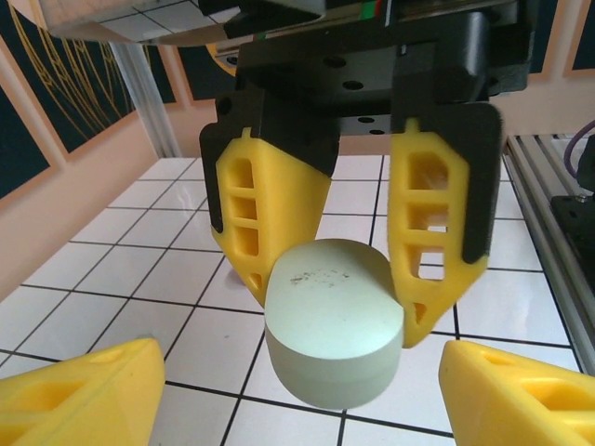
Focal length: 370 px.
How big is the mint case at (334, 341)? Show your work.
True span ≈ 5.3 cm
Opposite edges: (334, 239), (334, 409)
Span in the image = 409 − 239 = 170 px
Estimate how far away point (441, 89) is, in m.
0.09
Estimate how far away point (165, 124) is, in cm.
82.9
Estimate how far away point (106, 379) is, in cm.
7.2
